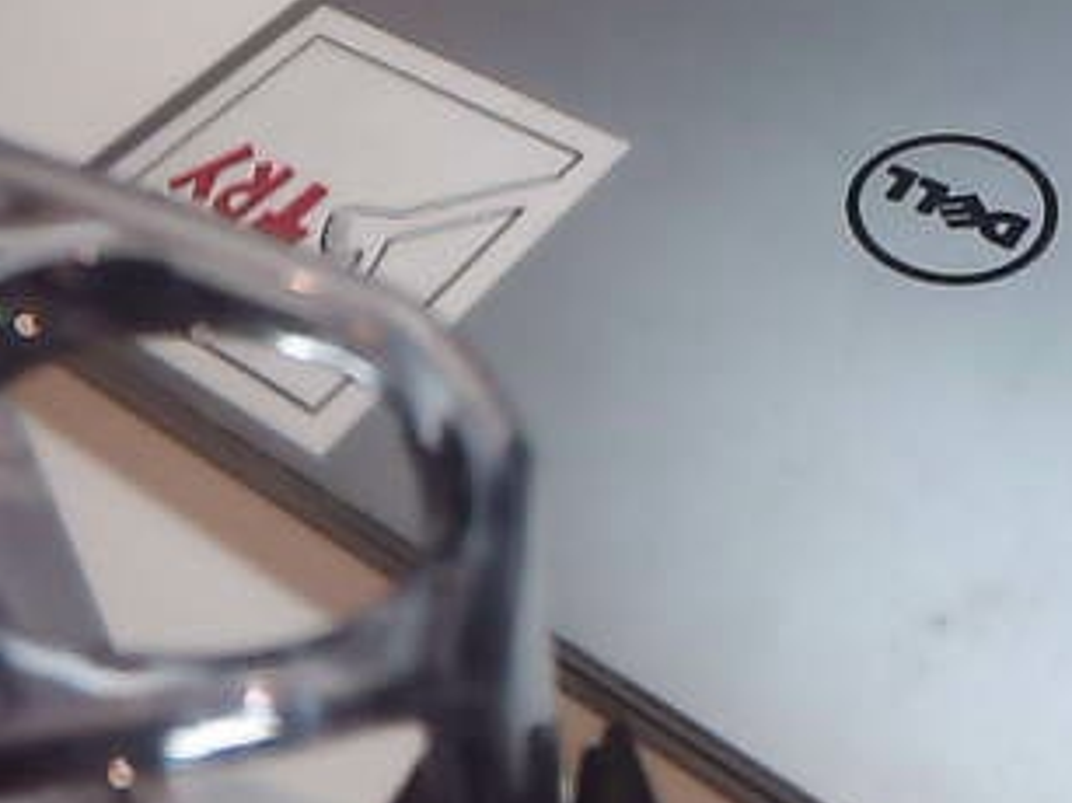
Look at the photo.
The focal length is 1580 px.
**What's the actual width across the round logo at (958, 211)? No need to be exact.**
4 centimeters

